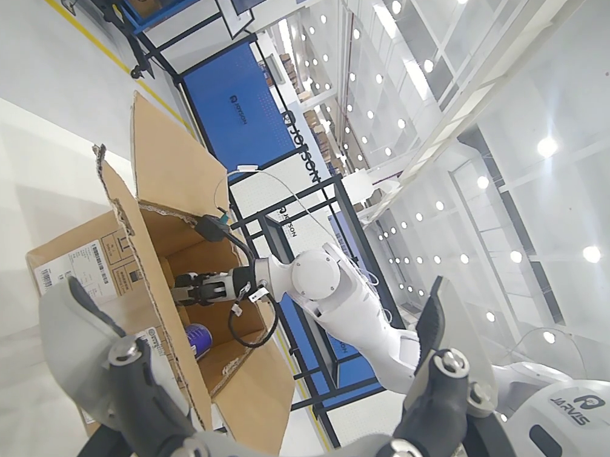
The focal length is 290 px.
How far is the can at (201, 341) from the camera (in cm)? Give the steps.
Actual size: about 5.7 cm
Edge pixels: (194, 323), (205, 352)
Apparent size = sqrt((205 - 194)^2 + (352 - 323)^2) = 31 px
Depth = focal length * actual size / apparent size = 290 * 5.7 / 31 = 53.3 cm
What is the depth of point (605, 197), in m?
3.278
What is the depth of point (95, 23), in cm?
206.0
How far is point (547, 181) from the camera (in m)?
3.916
